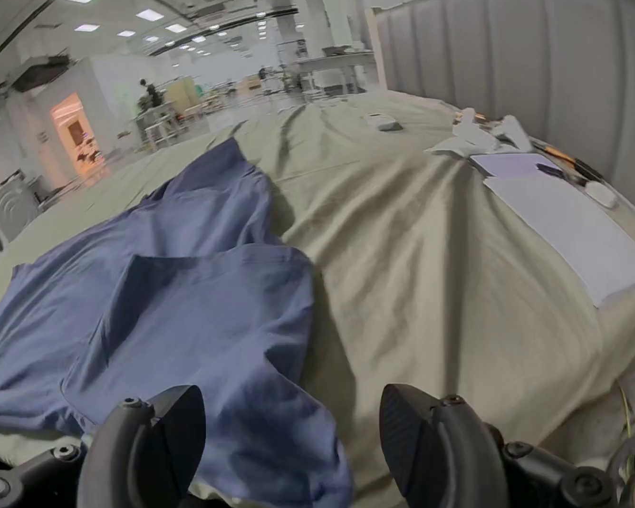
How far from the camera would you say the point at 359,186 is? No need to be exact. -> 33 cm
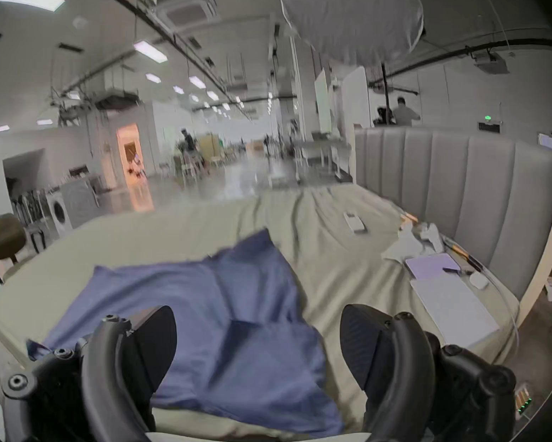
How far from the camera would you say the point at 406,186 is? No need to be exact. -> 72 cm
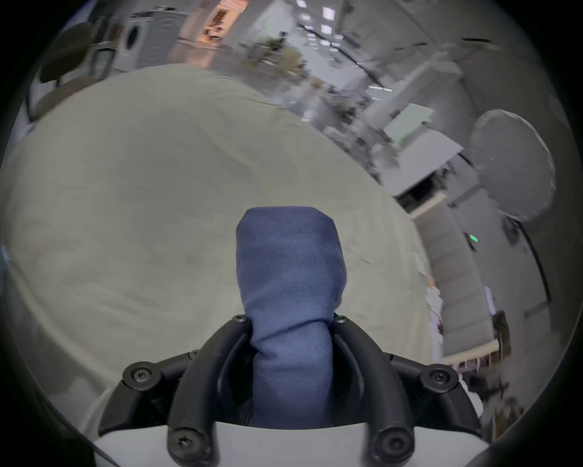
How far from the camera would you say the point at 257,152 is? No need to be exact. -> 43 cm
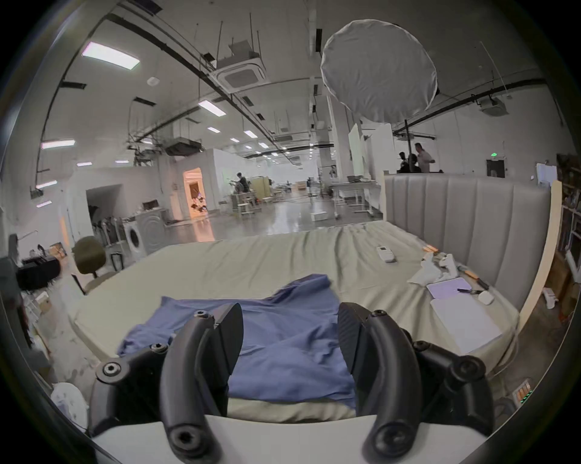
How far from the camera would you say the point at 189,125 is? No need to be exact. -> 601 cm
